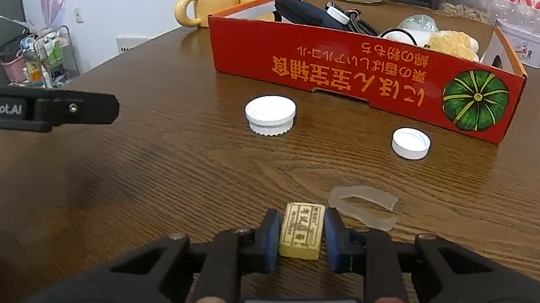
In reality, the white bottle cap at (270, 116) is 3.9 centimetres wide.
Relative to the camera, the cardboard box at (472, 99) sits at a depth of 22.8 centimetres.
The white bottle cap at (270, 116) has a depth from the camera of 24.1 centimetres.
